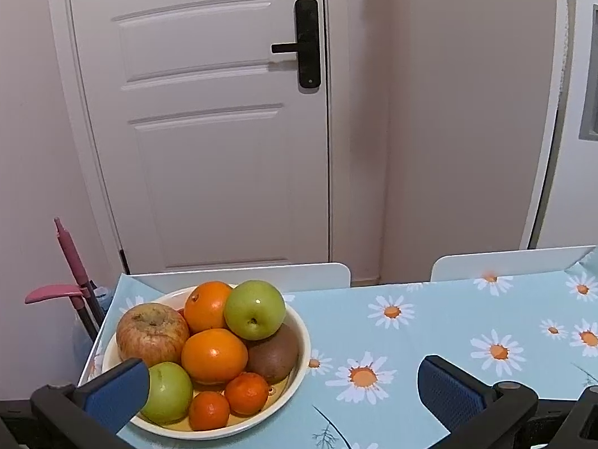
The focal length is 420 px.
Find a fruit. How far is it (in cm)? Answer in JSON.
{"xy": [255, 306], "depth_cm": 36.3}
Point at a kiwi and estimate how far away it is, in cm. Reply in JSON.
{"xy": [271, 357], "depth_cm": 37.5}
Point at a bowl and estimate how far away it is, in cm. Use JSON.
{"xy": [231, 430], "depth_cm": 31.3}
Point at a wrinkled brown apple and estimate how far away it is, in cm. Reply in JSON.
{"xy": [153, 334], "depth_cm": 36.5}
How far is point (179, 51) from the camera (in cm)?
110.9
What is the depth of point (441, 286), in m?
0.496
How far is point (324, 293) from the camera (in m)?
0.500
